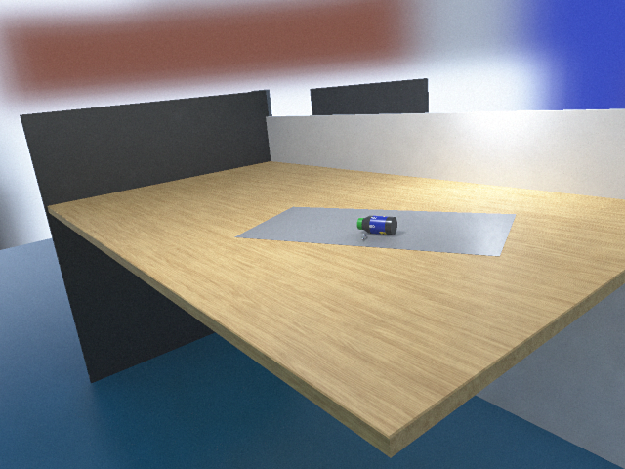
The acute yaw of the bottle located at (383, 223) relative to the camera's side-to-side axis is 31°.
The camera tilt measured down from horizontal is 17°.
